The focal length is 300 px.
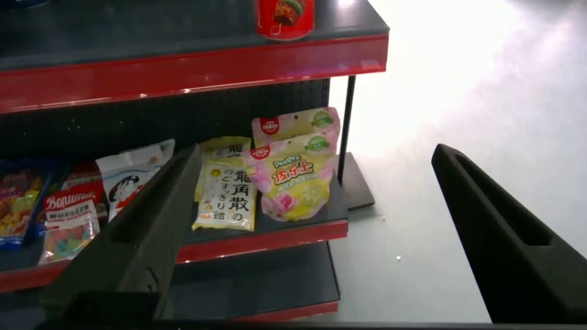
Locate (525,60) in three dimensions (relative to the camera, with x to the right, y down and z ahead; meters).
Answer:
(1.469, -0.686, 1.948)

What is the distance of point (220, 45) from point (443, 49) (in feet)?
6.88

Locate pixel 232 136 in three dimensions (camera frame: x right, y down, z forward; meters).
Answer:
(-0.171, -0.085, 0.822)

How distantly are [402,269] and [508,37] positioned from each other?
1.91 metres

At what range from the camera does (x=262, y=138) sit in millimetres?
583

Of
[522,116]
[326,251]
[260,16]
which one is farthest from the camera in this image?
[522,116]

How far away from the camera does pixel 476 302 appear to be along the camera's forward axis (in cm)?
110.2

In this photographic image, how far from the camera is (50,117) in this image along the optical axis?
27.48 inches

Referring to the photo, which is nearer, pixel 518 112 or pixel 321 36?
pixel 321 36

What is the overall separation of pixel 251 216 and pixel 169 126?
0.33 meters

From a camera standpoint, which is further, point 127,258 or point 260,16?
point 260,16

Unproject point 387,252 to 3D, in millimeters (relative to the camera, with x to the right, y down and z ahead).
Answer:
(365, 340, 1210)

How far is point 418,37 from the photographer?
2.08 m

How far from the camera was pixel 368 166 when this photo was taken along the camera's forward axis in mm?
1463

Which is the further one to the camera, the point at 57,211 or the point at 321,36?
the point at 57,211

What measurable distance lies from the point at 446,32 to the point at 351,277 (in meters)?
1.86

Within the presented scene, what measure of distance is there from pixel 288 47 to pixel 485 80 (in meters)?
1.95

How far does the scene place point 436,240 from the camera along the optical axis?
1.24 meters

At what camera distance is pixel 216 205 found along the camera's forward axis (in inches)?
26.08

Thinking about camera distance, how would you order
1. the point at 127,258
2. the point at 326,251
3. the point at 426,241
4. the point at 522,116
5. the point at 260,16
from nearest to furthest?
the point at 127,258
the point at 260,16
the point at 326,251
the point at 426,241
the point at 522,116

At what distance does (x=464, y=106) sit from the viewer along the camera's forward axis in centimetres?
170.9

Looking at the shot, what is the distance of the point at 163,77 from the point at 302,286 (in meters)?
0.82

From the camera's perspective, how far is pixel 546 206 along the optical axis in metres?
1.35
